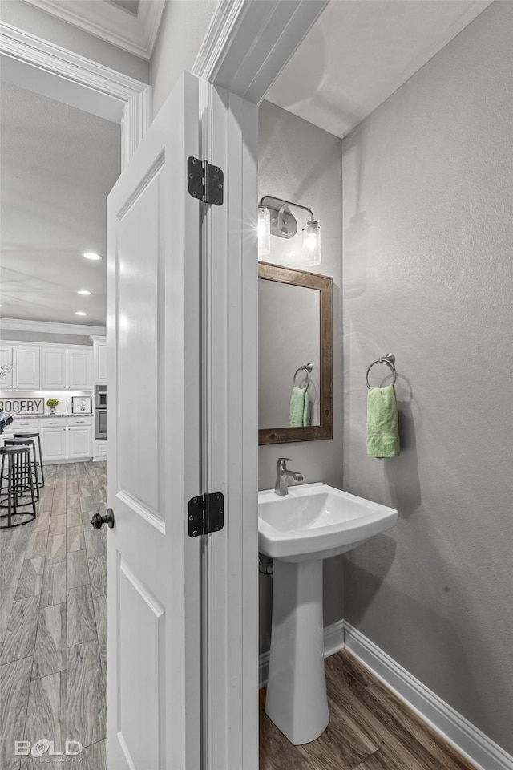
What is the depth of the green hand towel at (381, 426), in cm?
167.4
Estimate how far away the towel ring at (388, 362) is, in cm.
175.8
